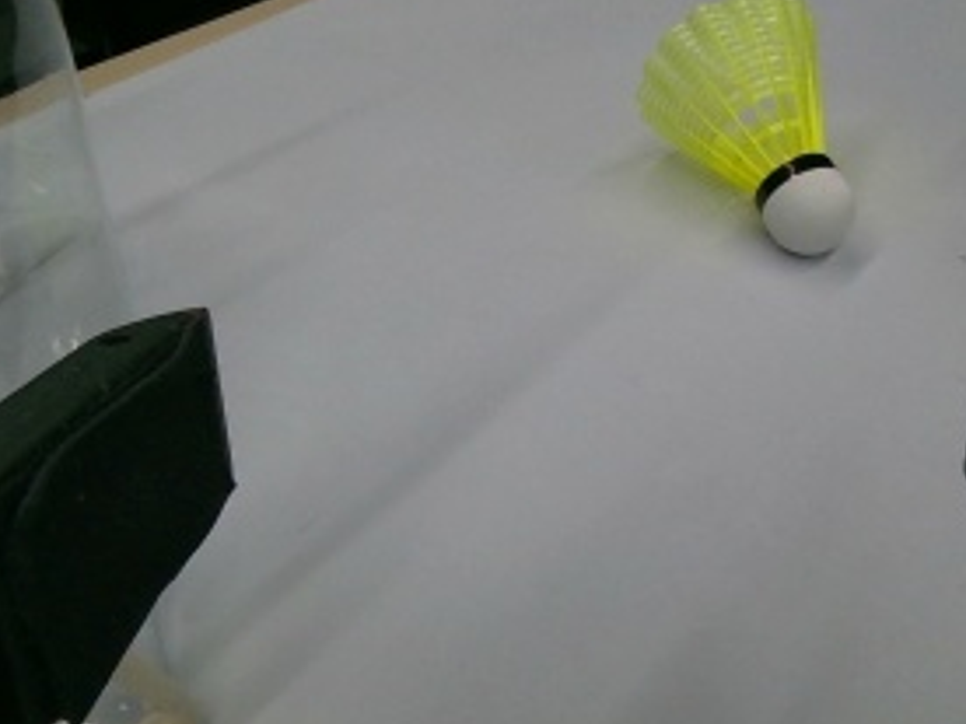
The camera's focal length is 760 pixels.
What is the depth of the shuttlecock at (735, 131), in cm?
24.7
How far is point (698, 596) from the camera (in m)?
0.158
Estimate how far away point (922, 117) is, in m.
0.295
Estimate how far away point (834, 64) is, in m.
0.333
